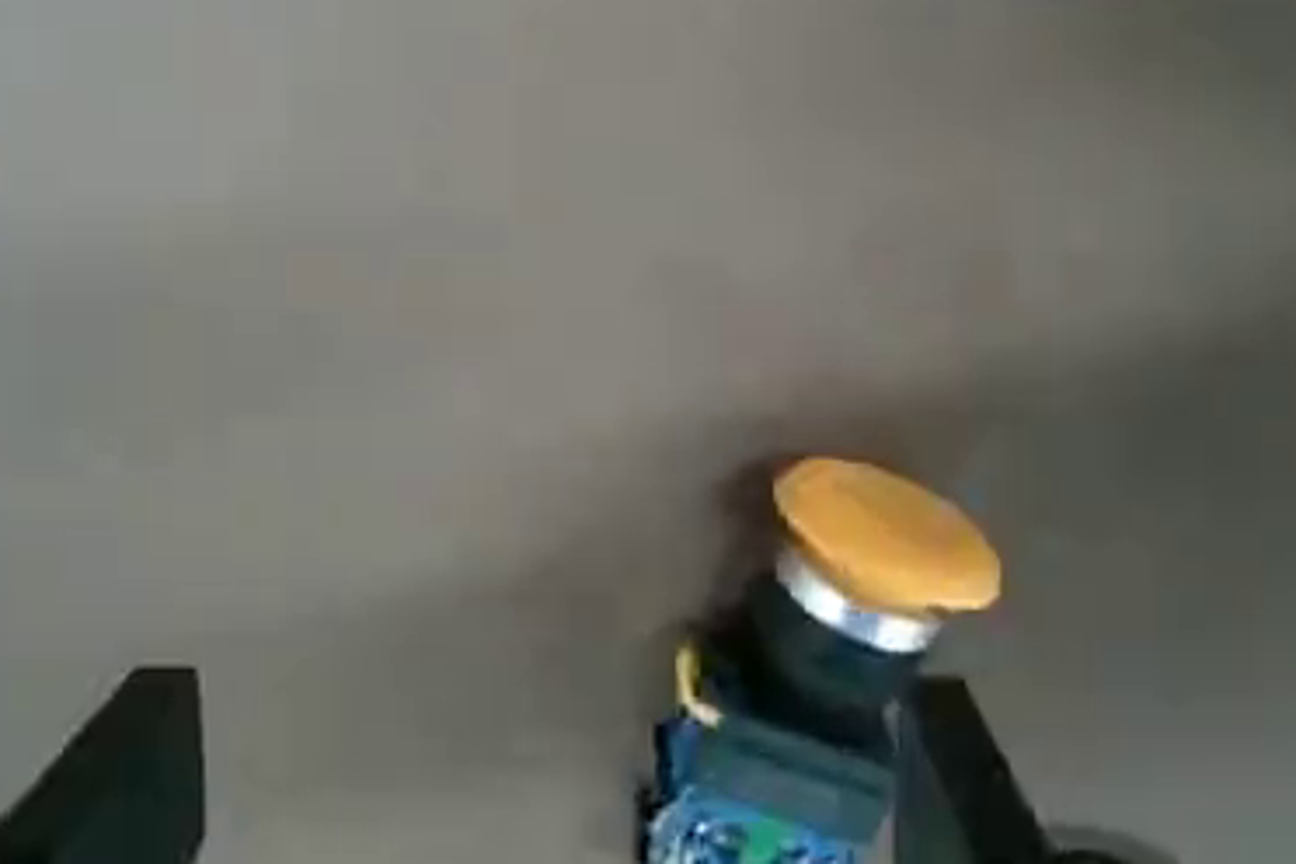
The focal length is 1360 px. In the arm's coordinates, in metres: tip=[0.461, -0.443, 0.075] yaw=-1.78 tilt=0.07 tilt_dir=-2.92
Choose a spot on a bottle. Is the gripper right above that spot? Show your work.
Bottle: at (813, 705)
Going straight down, the gripper lands at: (572, 482)
Error right in the image ≈ 0.039 m
Error up in the image ≈ -0.029 m
Image right, in the arm's axes = (cos(yaw), sin(yaw)) = (cos(-1.78), sin(-1.78)) = (-0.208, -0.978)
Image up, in the arm's axes = (-sin(yaw), cos(yaw)) = (0.978, -0.208)
Move = error right · image right + error up · image up = 0.039 · (-0.208, -0.978) + (-0.029) · (0.978, -0.208) = (-0.036, -0.032) m
Target = tip + move = (0.461, -0.443) + (-0.036, -0.032) = (0.425, -0.475) m
Distance to move = √((-0.036)² + (-0.032)²) = 0.048 m
Lined up (within 0.02 m)? 0.048 ≥ 0.02, so no
